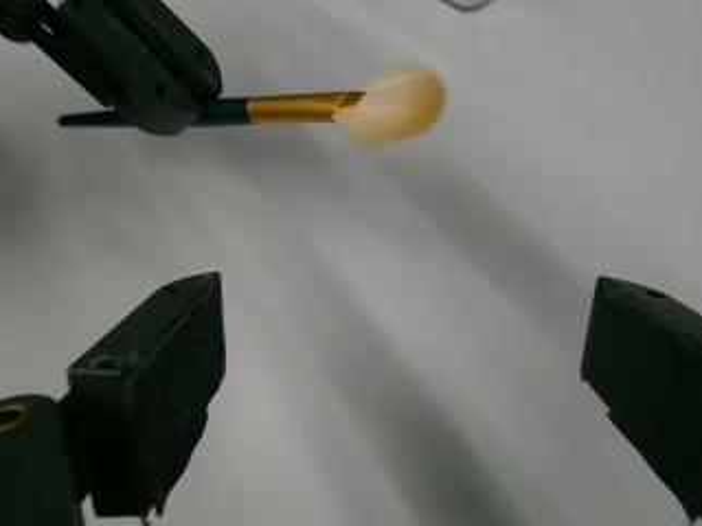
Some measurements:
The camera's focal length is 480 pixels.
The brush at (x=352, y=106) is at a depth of 11.4 centimeters.
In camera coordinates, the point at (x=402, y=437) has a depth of 14.5 centimeters.
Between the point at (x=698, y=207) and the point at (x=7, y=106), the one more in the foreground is the point at (x=698, y=207).
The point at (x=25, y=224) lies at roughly 22.8 centimeters from the camera.
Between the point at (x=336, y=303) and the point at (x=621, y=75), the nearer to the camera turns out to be the point at (x=336, y=303).
